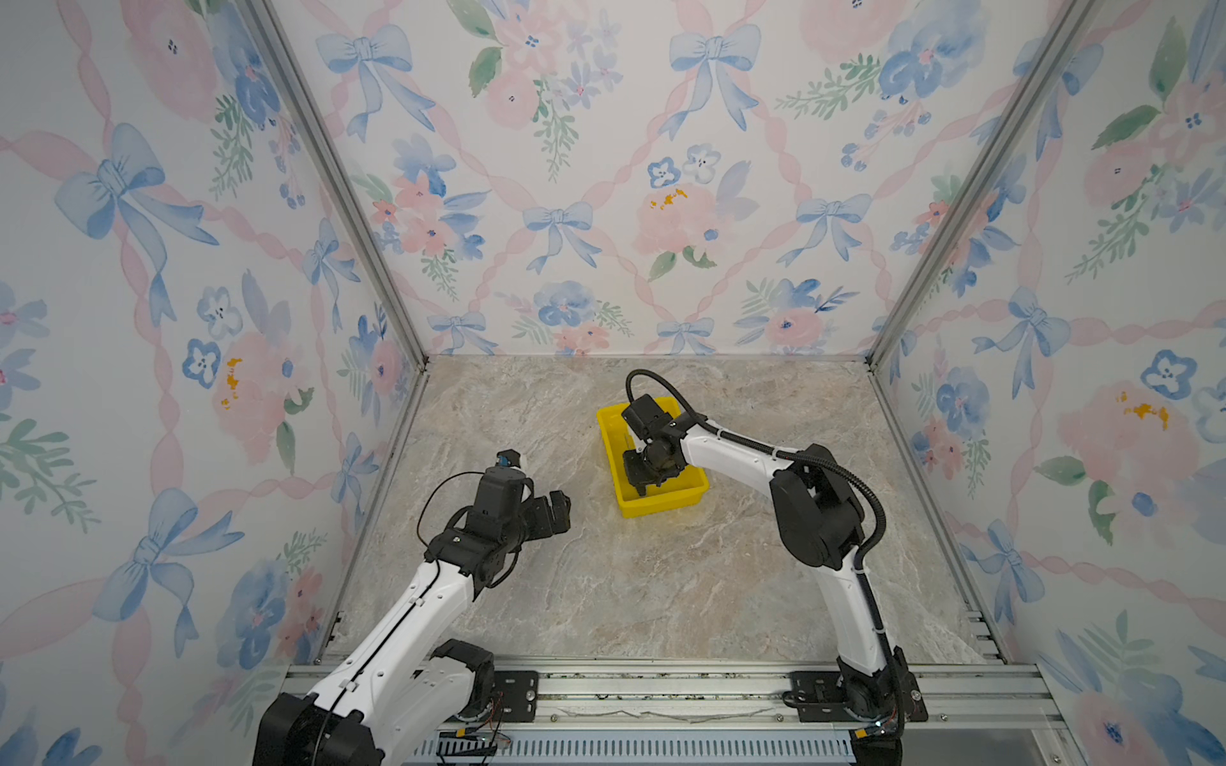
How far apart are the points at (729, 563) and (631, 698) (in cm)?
28.8
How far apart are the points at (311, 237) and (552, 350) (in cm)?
56.1
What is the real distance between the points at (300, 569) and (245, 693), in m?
0.181
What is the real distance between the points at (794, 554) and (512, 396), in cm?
75.4
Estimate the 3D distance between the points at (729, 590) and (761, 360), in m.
0.602
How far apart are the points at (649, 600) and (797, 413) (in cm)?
55.8
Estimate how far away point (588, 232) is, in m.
1.000
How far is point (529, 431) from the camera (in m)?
1.088
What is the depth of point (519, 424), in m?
1.096
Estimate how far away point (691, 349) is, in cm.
124.9
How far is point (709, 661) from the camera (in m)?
0.802
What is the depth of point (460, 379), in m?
1.188
